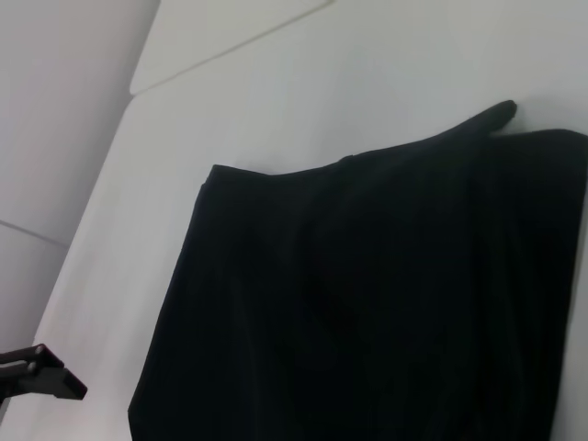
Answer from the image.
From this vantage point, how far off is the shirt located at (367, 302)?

11.6 in

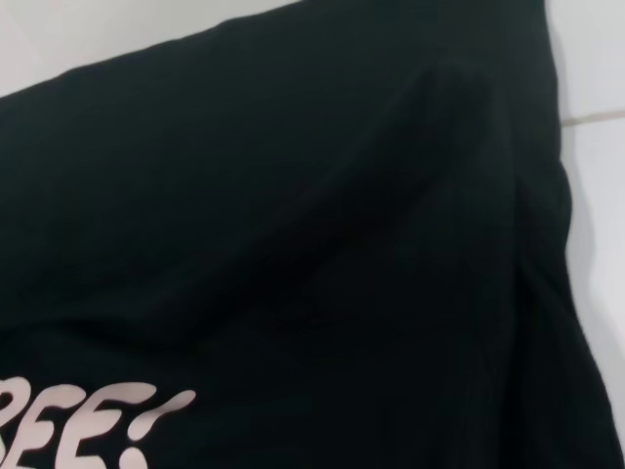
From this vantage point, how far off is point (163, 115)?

17.2 in

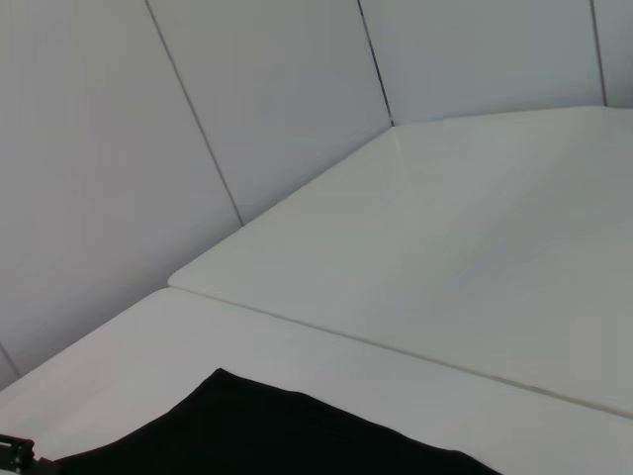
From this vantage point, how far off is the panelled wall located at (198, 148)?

37.0 in

